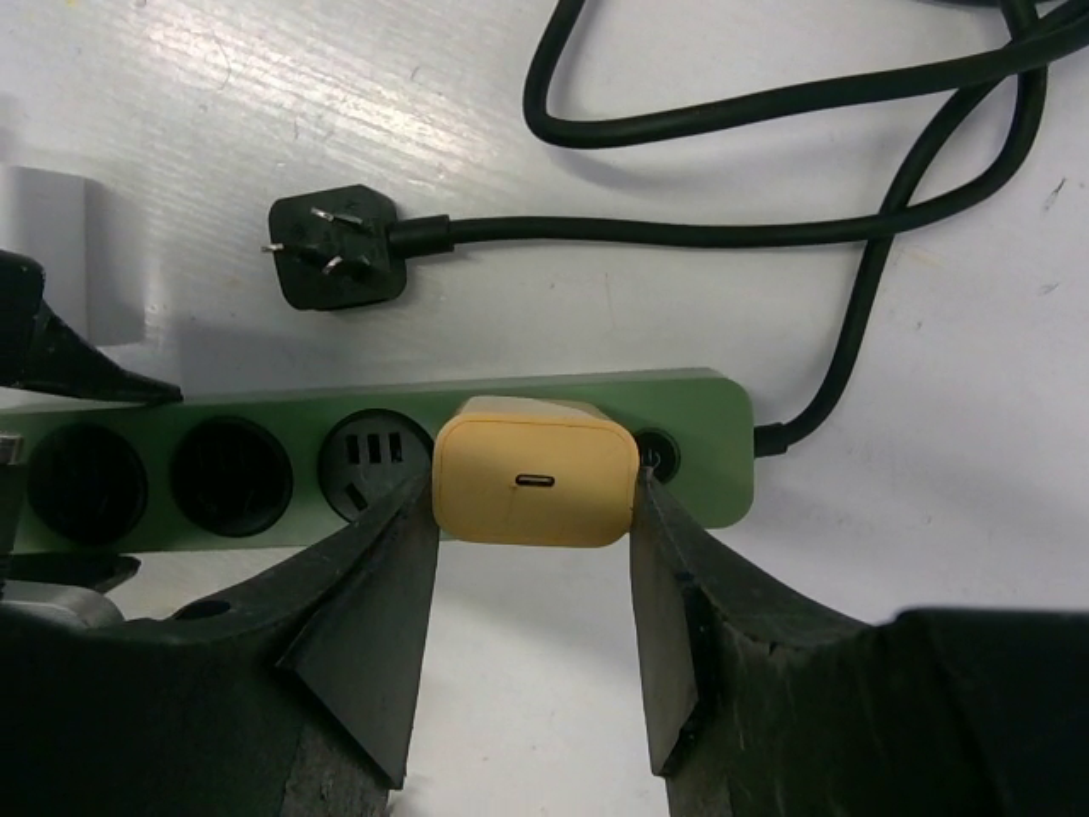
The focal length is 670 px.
Suppose the plug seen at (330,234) is to be moved into the small round button seen at (659,455)'s column of the photo. Is the needed shift toward the right?

yes

Suppose the plug gets bumped leftward in the photo. Does that move it toward the centre?

no

